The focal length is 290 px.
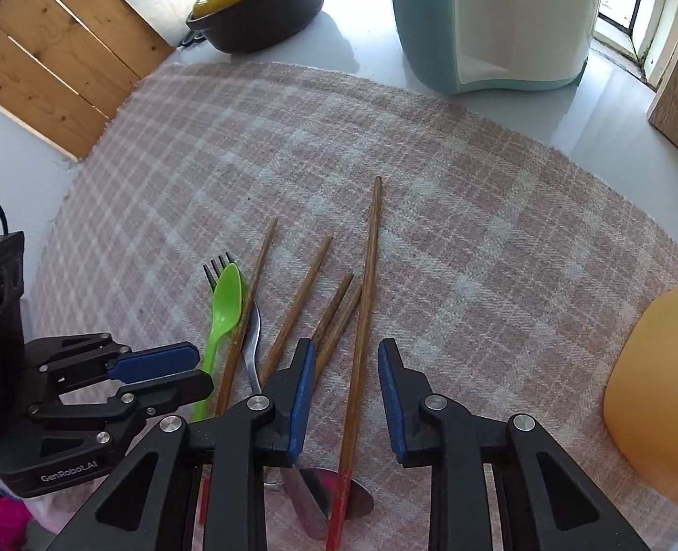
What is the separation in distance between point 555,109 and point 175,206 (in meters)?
0.306

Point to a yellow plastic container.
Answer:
[677, 393]

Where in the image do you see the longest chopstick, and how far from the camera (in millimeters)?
(369, 279), 150 millimeters

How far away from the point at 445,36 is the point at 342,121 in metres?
0.098

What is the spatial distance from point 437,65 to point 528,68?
0.074 m

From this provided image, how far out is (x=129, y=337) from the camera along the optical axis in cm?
19.9

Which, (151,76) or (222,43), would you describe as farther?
(151,76)

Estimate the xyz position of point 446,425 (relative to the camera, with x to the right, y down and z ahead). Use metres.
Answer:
(0.028, 0.040, 0.067)

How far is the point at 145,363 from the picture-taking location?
14.0 centimetres

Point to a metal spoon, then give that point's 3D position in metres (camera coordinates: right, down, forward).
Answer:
[357,499], at (0.009, 0.114, 0.117)

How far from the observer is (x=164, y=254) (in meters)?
0.204

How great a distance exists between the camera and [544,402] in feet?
0.363

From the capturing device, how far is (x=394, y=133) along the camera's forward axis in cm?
16.9

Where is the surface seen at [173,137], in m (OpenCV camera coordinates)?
(-0.173, -0.141, 0.245)

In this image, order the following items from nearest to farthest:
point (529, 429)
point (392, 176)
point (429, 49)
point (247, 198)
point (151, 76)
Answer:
point (529, 429) → point (429, 49) → point (392, 176) → point (247, 198) → point (151, 76)

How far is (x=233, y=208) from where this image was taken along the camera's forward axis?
0.630ft

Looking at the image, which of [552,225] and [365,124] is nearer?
[552,225]

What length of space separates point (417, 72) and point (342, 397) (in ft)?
0.614

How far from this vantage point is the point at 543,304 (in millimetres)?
122

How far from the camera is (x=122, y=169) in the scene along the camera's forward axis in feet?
0.888
